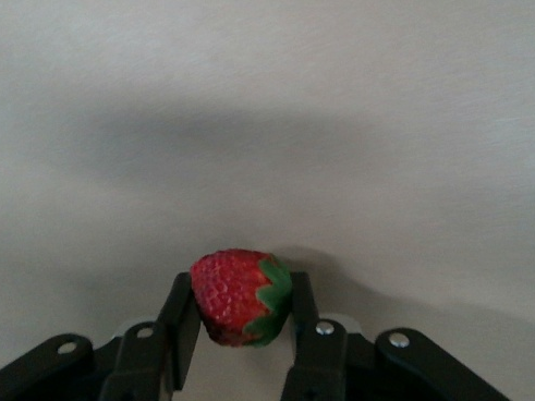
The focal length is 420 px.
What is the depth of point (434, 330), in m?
0.153
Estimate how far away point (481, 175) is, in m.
0.147
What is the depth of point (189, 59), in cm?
17.7
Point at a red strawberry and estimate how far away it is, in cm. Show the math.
Location: (233, 294)
Edges: (239, 248), (244, 346)
Size in the image = sqrt((244 - 239)^2 + (346 - 248)^2) = 98 px
True size ≈ 3.1 cm
Distance from the camera = focal length * true size / size in the image = 420 * 3.1 / 98 = 13.3 cm
